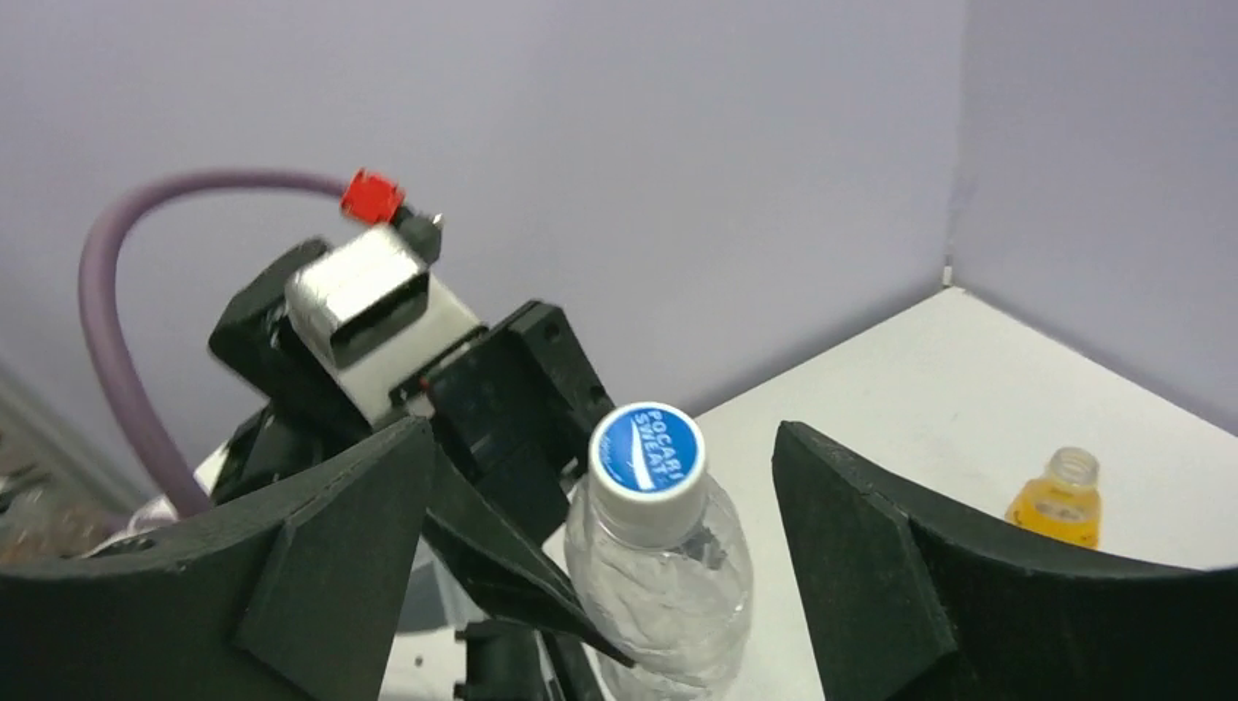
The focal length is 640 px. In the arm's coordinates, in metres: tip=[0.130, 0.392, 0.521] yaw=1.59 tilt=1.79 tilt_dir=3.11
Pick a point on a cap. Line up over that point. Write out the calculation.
Cap: at (647, 444)
Going straight down, the gripper lands at: (626, 495)
Error right in the picture: about 0.008 m
Error up in the picture: about 0.007 m
Picture right, in the arm's axes = (cos(yaw), sin(yaw)) = (cos(1.59), sin(1.59)) = (-0.019, 1.000)
Picture up, in the arm's axes = (-sin(yaw), cos(yaw)) = (-1.000, -0.019)
Move = error right * picture right + error up * picture up = 0.008 * (-0.019, 1.000) + 0.007 * (-1.000, -0.019) = (-0.007, 0.008) m
New position = tip + move = (0.130, 0.392) + (-0.007, 0.008) = (0.123, 0.400) m
Distance to move = sqrt((-0.007)^2 + 0.008^2) = 0.011 m
Lined up before the move (within 0.02 m)? 0.011 < 0.02, so yes
